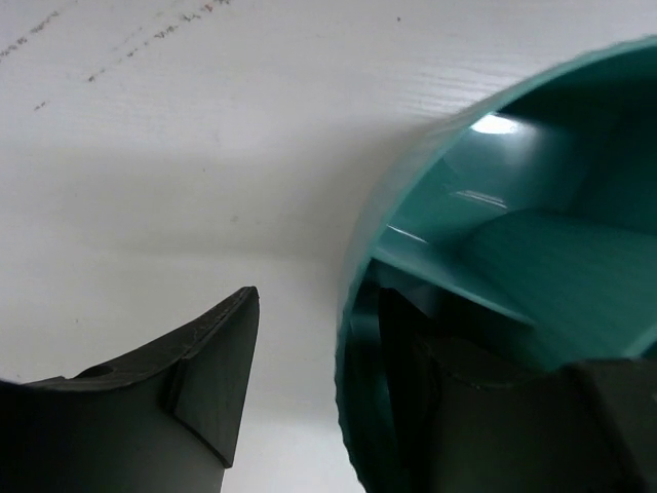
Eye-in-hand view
Point column 468, row 183 appears at a camera distance of 0.16 metres.
Comparing how far point column 463, row 470 and point column 230, row 191 are from the camera, the farther is point column 230, row 191.
The scene depth at point column 368, row 99 is 0.17 metres.
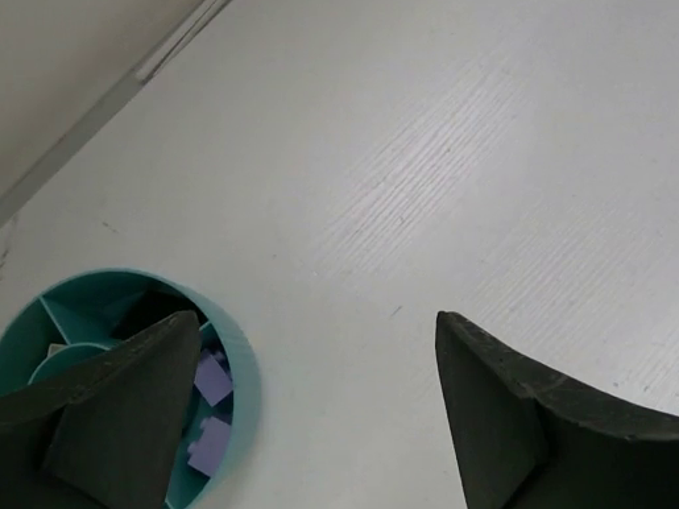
Point column 3, row 377 appears at a camera distance of 0.30 metres.
Comparing how far point column 148, row 474 and point column 516, row 489 are from the camera, the farther is point column 148, row 474.
The scene depth at point column 29, row 29 is 0.36 metres.
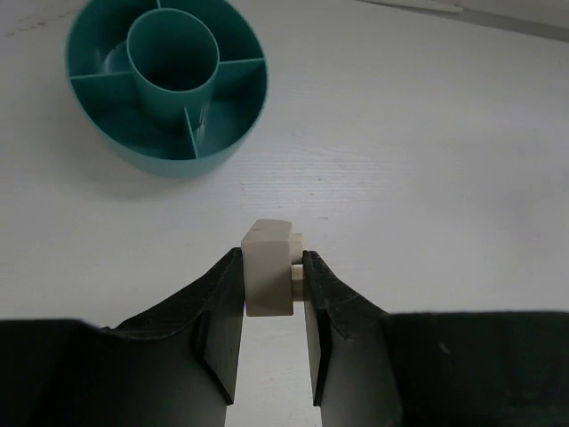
Point column 86, row 101 appears at a camera distance of 0.27 metres.
Comparing how far point column 191, row 383 and point column 66, row 233 are from the camera, the farther is point column 66, row 233.
The scene depth at point column 303, row 194 is 0.39 metres.
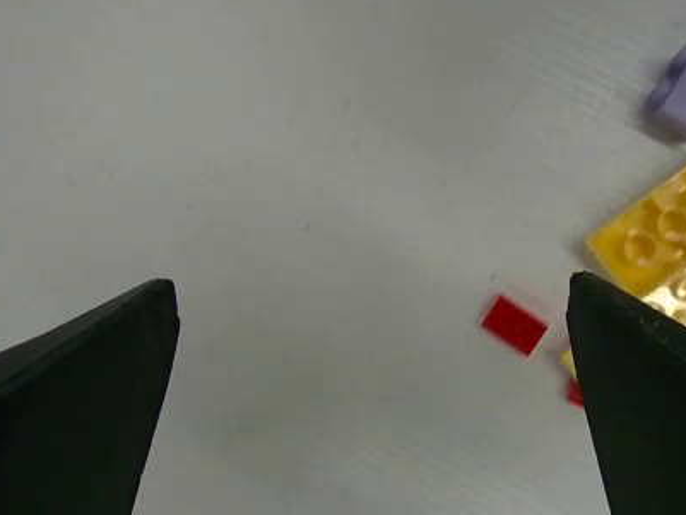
Point column 115, row 230 appears at a camera distance of 0.34 metres.
Comparing how far point column 633, row 414 and point column 283, row 216 are from the camera, the farther is point column 283, row 216.
The scene depth at point column 248, row 430 is 0.33 metres.
